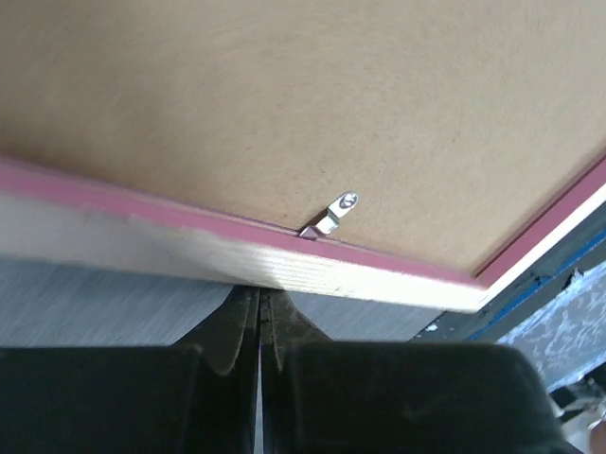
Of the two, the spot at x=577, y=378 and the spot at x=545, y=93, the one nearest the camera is the spot at x=545, y=93.
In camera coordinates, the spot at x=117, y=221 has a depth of 98 mm.
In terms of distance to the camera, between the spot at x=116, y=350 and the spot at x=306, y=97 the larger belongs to the spot at x=306, y=97.
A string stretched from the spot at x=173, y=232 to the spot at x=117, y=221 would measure 15 mm.
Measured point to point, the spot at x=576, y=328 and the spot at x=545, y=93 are 349 mm apart.
